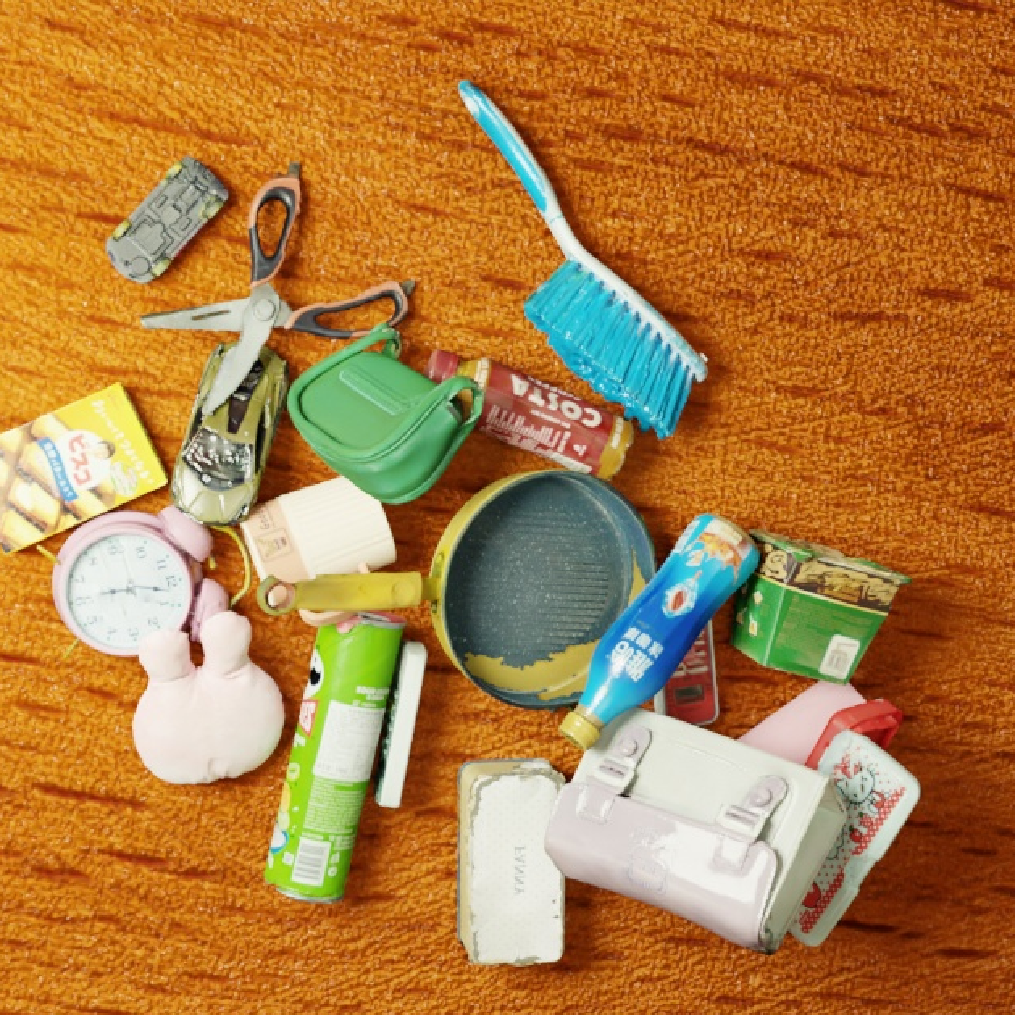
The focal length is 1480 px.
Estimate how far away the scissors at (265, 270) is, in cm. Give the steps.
Opposite edges: (140, 324), (300, 168)
True span parallel to the image plane: about 17.5 cm
Apparent span = sqrt((300 - 140)^2 + (324 - 168)^2) = 223 px
Distance from the camera = focal length * true span / apparent span = 1480 * 17.5 / 223 = 116.1 cm
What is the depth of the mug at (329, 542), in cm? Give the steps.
Opposite edges: (246, 518), (348, 616)
True span parallel to the image plane: about 11.1 cm
Apparent span = sqrt((348 - 246)^2 + (616 - 518)^2) = 141 px
Distance from the camera = focal length * true span / apparent span = 1480 * 11.1 / 141 = 116.5 cm
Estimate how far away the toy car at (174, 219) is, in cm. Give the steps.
Opposite edges: (211, 171), (119, 272)
True span parallel to the image plane: about 10.6 cm
Apparent span = sqrt((211 - 119)^2 + (272 - 171)^2) = 137 px
Distance from the camera = focal length * true span / apparent span = 1480 * 10.6 / 137 = 114.5 cm
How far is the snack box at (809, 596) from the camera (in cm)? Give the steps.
Opposite edges: (738, 592), (879, 628)
True span parallel to the image plane: about 12.2 cm
Apparent span = sqrt((879 - 738)^2 + (628 - 592)^2) = 146 px
Distance from the camera = focal length * true span / apparent span = 1480 * 12.2 / 146 = 123.7 cm
